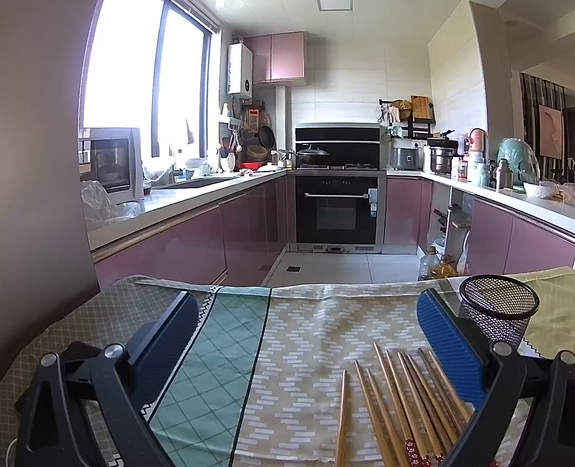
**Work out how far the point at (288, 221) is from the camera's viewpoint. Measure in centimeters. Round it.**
258

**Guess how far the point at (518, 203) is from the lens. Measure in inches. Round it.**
30

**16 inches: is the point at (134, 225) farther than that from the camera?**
Yes

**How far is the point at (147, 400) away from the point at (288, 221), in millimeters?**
2522

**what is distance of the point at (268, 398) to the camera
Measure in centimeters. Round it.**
23

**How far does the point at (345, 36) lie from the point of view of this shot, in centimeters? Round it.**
235

